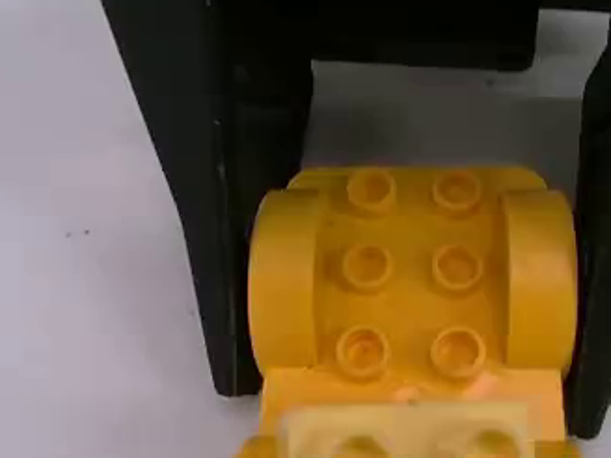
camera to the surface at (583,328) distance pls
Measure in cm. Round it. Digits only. 12
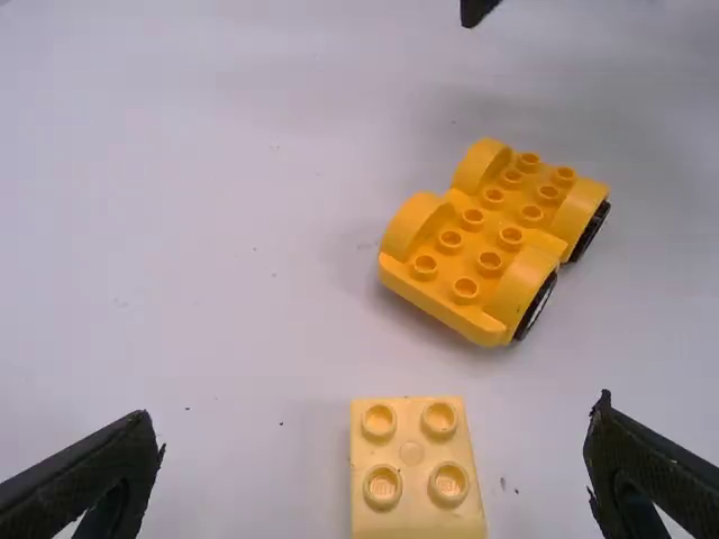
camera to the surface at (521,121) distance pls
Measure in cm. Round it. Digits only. 26
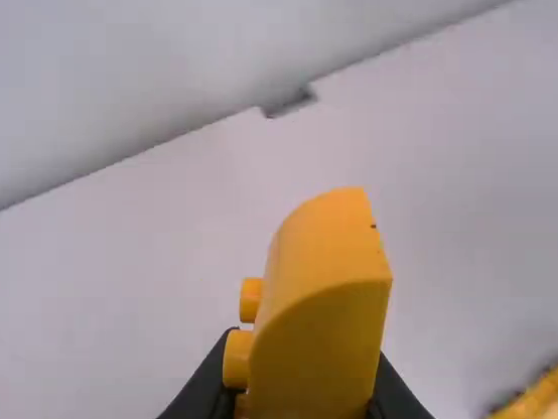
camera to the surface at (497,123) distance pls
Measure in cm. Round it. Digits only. 40
